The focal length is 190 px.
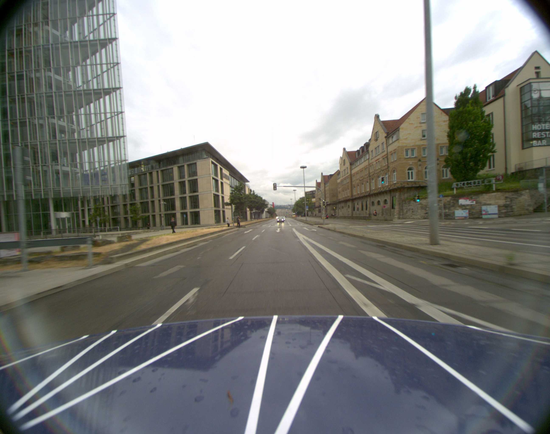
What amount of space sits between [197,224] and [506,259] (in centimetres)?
4641

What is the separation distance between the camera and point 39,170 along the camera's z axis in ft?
101

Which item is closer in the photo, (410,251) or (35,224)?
(410,251)

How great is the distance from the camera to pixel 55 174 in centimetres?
2978

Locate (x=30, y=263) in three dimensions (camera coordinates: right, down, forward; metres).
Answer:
(-8.44, 1.54, 6.64)

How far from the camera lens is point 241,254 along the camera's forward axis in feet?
28.3

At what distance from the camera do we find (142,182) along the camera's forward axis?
170ft

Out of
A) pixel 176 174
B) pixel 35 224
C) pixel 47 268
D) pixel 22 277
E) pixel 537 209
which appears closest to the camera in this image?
pixel 22 277

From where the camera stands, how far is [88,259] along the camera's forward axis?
6.89 m

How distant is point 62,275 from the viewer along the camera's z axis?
584 centimetres

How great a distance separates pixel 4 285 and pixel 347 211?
61.9 meters

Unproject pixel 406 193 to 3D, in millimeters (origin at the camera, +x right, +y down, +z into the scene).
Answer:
(22337, -4360, 32967)

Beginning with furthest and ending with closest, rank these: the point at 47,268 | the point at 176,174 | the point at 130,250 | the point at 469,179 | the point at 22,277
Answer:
the point at 176,174 > the point at 469,179 > the point at 130,250 > the point at 47,268 > the point at 22,277

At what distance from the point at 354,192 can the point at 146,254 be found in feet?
184

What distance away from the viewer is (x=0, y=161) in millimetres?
31676

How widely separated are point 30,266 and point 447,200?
34.6 m

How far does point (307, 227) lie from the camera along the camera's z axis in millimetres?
23405

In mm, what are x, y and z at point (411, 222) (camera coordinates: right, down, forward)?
(17553, 454, 25030)

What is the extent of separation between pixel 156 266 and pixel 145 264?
0.56 metres

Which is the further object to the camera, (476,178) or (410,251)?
(476,178)

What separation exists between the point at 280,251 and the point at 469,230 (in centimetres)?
1551

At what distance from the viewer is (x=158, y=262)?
7.65 m

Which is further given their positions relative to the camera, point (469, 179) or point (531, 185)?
point (469, 179)
